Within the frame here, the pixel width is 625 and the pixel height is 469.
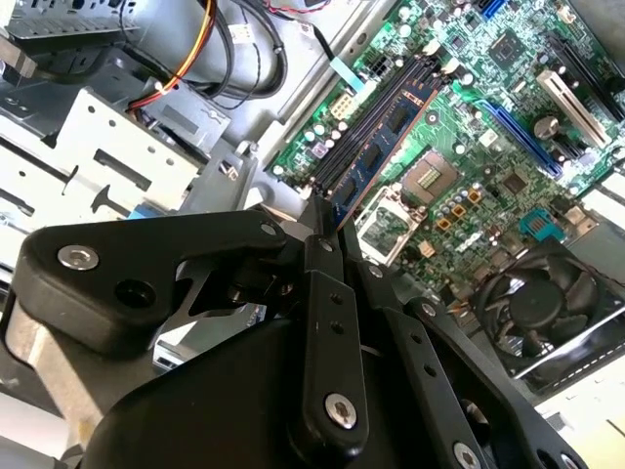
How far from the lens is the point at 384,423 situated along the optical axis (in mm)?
73

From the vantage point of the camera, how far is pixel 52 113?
7.79 inches

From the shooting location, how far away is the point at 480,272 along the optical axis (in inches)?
15.86

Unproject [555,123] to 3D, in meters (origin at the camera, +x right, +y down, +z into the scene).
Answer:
(0.205, -0.093, 0.322)

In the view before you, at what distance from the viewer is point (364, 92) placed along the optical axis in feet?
0.995

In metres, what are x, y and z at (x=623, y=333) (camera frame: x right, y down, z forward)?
(0.209, 0.067, 0.257)

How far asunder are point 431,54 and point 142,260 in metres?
0.281

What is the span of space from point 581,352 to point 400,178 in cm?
18.9

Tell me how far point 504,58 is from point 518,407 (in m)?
0.298

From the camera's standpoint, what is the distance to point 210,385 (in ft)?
0.212

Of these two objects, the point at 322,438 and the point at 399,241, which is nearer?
the point at 322,438

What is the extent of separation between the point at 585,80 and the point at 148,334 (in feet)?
1.217

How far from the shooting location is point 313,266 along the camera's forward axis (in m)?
0.106

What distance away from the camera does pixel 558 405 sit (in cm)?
27.0

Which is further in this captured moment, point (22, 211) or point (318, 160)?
point (318, 160)

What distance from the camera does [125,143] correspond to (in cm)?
18.4

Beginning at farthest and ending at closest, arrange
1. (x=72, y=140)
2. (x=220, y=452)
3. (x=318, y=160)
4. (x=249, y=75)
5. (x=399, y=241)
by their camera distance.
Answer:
(x=399, y=241)
(x=318, y=160)
(x=249, y=75)
(x=72, y=140)
(x=220, y=452)

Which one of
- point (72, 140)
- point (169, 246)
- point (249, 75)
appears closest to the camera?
point (169, 246)

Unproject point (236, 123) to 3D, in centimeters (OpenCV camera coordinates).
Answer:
(-6.5, -9.6, 33.6)

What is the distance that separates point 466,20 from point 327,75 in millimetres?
111

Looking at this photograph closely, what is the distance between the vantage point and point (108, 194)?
0.198m

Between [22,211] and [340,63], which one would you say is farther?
[340,63]

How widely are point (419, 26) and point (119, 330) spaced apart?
11.97 inches
